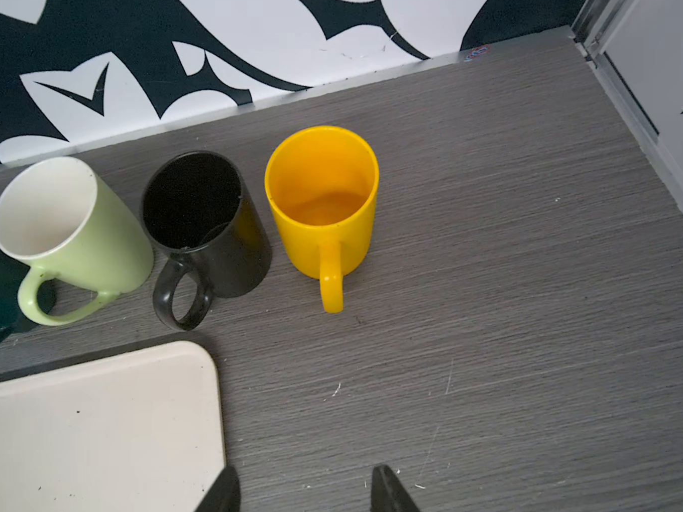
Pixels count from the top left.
When a scanner sweeps this picture from top to bottom, does it reach the yellow mug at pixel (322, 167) later than the handle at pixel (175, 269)?
No.
Is the horizontal gap from the handle to the right edge bigger than half the image width?
Yes.
If the robot collected items in top-down order as shown in the photo, which of the yellow mug or the handle would be collected earlier?
The yellow mug.
To find the handle in the image after spotting the yellow mug, should I look left or right?
Left.
